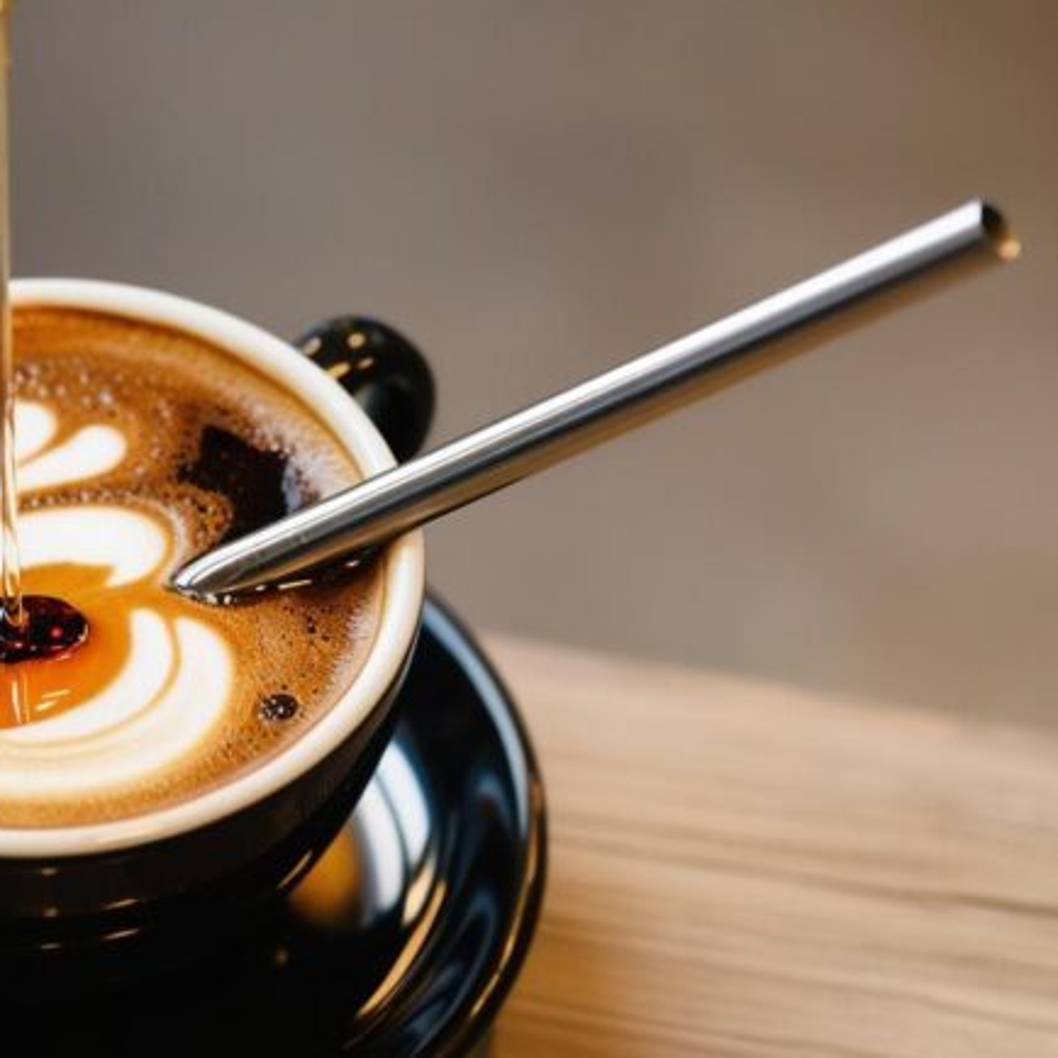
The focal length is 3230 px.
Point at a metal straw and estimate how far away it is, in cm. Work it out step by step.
Position in the image: (603, 405)
Edge pixels: (179, 588), (1005, 230)
Apparent size = sqrt((1005 - 179)^2 + (588 - 230)^2) = 900 px
Real size: about 11.2 cm
Depth = focal length * real size / apparent size = 3230 * 11.2 / 900 = 40.2 cm
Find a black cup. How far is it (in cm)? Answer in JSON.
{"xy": [69, 886], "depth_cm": 37.8}
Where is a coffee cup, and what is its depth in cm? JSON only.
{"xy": [86, 859], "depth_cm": 37.5}
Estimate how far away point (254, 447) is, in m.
0.434
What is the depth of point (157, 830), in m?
0.376
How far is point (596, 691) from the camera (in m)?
0.479
